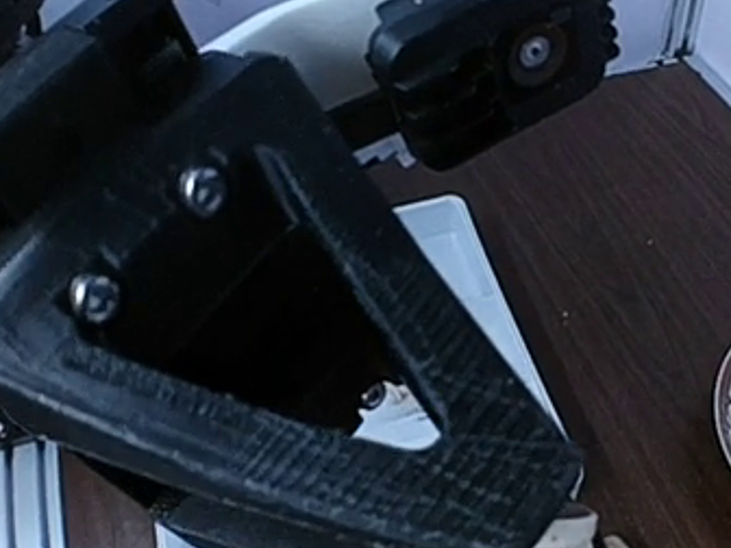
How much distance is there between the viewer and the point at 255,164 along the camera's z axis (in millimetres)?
104

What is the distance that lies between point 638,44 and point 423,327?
848 millimetres

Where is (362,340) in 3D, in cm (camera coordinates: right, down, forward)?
(-0.1, 1.2, 13.5)

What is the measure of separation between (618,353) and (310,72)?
442mm

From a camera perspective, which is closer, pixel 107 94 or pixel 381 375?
pixel 107 94

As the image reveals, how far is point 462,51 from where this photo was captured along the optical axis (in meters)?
0.14

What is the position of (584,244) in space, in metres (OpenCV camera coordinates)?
(0.184, -0.025, 0.604)

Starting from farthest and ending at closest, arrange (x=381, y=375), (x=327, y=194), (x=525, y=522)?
(x=381, y=375) → (x=327, y=194) → (x=525, y=522)

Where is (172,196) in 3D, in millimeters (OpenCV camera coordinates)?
(-27, -10, 101)

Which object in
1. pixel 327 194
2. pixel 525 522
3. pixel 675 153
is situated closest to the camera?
pixel 525 522

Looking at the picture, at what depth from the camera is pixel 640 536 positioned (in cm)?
43.9

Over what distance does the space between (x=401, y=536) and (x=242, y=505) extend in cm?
2.0

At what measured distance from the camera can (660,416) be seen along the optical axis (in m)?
0.49

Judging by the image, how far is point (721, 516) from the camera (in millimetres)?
436

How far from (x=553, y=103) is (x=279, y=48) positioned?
2.42 inches

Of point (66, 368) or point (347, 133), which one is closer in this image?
point (66, 368)

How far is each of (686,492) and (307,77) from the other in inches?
16.64

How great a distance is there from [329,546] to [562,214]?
22.19 inches

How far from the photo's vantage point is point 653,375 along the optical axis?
51.5 cm

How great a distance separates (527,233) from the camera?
0.62m

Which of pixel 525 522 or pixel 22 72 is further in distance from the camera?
pixel 22 72

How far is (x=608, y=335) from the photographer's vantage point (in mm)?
543

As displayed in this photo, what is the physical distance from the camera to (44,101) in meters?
0.10
